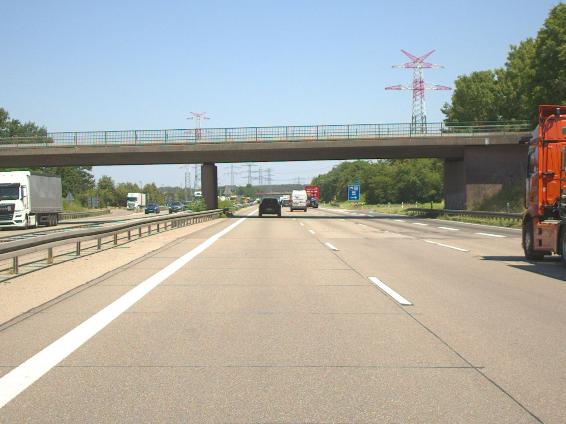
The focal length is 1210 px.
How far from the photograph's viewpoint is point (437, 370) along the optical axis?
10803mm

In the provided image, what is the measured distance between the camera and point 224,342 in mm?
12763

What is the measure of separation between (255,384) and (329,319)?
5.40 m

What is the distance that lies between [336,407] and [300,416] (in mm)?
535

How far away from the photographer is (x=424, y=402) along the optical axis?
9.10 m

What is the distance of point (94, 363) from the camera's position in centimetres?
1122

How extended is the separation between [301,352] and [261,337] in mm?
1443

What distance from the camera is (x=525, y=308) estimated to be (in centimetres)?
1695

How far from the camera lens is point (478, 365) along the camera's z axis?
1111 centimetres

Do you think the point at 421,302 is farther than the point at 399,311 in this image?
Yes

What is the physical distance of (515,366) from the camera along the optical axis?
11.1 metres

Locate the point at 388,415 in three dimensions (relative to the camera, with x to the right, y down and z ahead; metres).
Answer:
(0.74, 1.43, 8.55)

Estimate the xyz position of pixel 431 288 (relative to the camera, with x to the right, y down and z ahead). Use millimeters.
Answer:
(2511, 1291, 20479)

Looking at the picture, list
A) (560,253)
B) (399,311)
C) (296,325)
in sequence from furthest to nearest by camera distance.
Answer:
(560,253), (399,311), (296,325)

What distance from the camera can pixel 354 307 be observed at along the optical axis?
16.9 meters

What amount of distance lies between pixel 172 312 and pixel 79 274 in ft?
27.4

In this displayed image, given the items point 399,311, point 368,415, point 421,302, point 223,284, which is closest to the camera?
point 368,415

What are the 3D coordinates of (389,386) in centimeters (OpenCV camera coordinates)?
(87, 142, 992)

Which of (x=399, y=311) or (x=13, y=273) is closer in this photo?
(x=399, y=311)

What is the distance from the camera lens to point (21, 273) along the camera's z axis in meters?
24.2

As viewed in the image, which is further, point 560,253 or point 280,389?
point 560,253

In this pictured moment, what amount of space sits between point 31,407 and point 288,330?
5402 mm

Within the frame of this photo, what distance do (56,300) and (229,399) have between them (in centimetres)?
918
